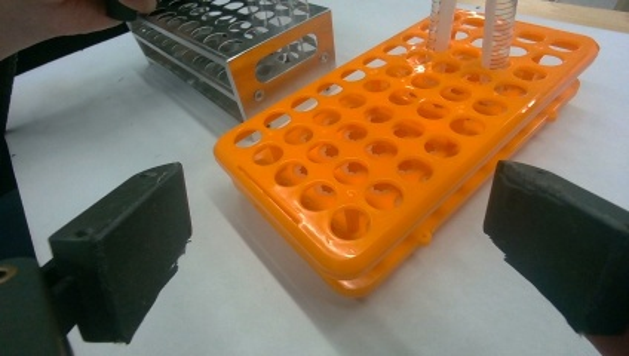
How far apart are point <505, 163> and point <288, 21> in real space, point to point, in cm? A rough figure will do. Answer in JSON.

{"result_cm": 22}

How far apart are point <294, 200> and the orange rack at <384, 149> in real space, point to point, in cm? A rough figure will do. Answer in JSON.

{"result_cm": 6}

How far apart are point <350, 165> and point <460, 267> in real space, point to point, in cm? A rough figure will do. Answer in JSON.

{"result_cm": 8}

